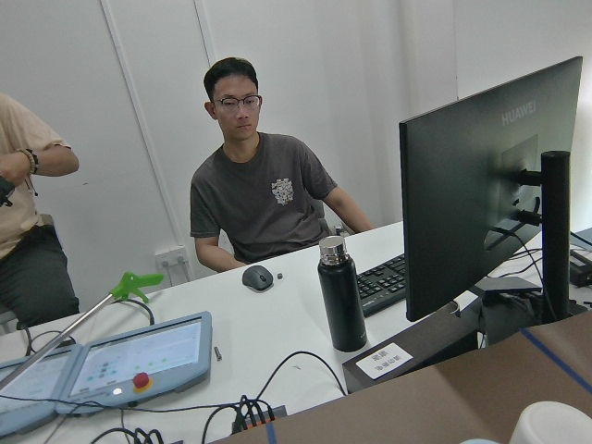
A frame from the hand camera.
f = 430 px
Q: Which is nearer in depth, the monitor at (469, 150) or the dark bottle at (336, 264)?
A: the monitor
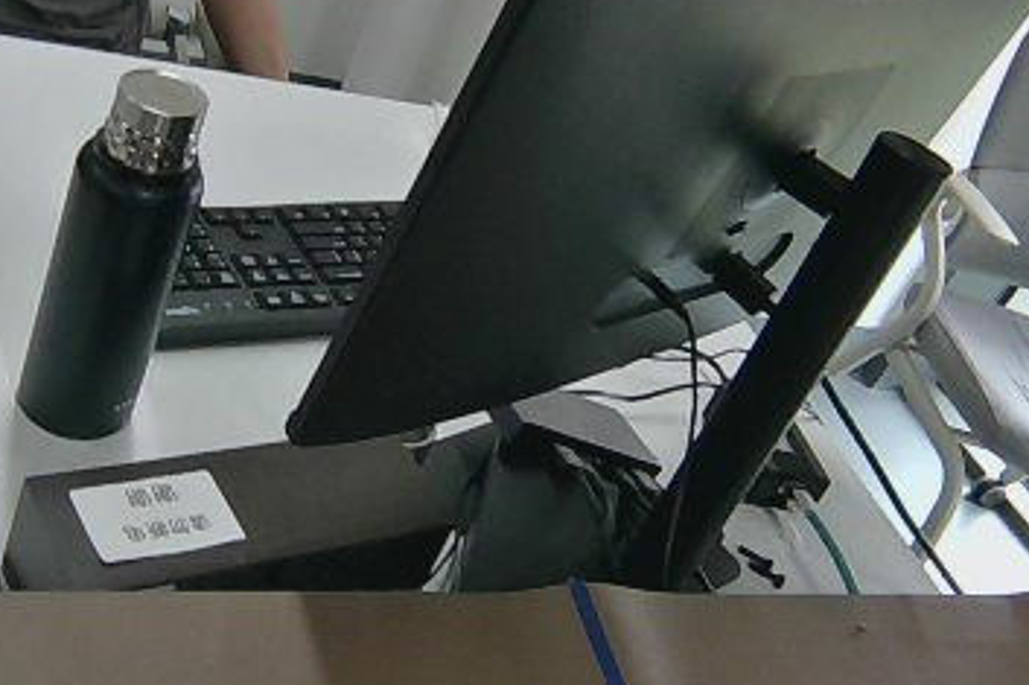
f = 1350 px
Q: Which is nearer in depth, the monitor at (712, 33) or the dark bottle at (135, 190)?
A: the monitor
